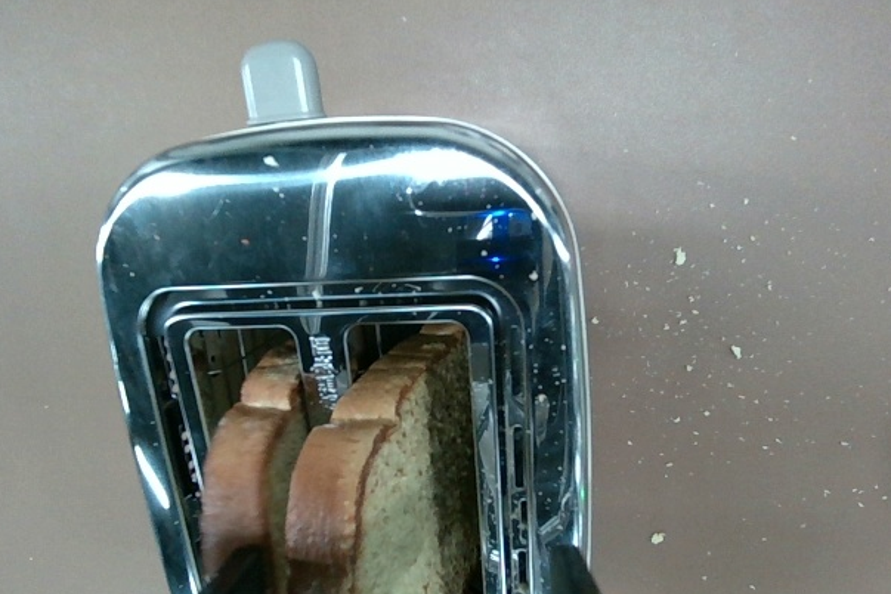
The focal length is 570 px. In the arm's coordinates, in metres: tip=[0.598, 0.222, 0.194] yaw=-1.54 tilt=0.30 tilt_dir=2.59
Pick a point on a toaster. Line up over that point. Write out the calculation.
Toaster: pixel (309, 231)
Going straight down, the gripper lands at: (410, 557)
Gap right in the image: about -0.028 m
Gap up in the image: about 0.092 m
Image right, in the arm's axes = (cos(yaw), sin(yaw)) = (cos(-1.54), sin(-1.54)) = (0.031, -1.000)
Image up, in the arm's axes = (-sin(yaw), cos(yaw)) = (1.000, 0.031)
Move = gap right * image right + gap up * image up = -0.028 * (0.031, -1.000) + 0.092 * (1.000, 0.031) = (0.091, 0.031) m
New position = tip + move = (0.598, 0.222) + (0.091, 0.031) = (0.689, 0.253) m
Length of the move = sqrt(0.091^2 + 0.031^2) = 0.096 m
Already lined up (within 0.02 m)? 0.096 >= 0.02, so no
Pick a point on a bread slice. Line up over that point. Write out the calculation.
Bread slice: pixel (381, 526)
Going straight down, the gripper lands at: (410, 557)
Gap right in the image: about -0.004 m
Gap up in the image: about 0.017 m
Image right, in the arm's axes = (cos(yaw), sin(yaw)) = (cos(-1.54), sin(-1.54)) = (0.031, -1.000)
Image up, in the arm's axes = (-sin(yaw), cos(yaw)) = (1.000, 0.031)
Move = gap right * image right + gap up * image up = -0.004 * (0.031, -1.000) + 0.017 * (1.000, 0.031) = (0.017, 0.005) m
New position = tip + move = (0.598, 0.222) + (0.017, 0.005) = (0.615, 0.227) m
Length of the move = sqrt(0.017^2 + 0.005^2) = 0.018 m
Already lined up (within 0.02 m)? 0.018 < 0.02, so yes
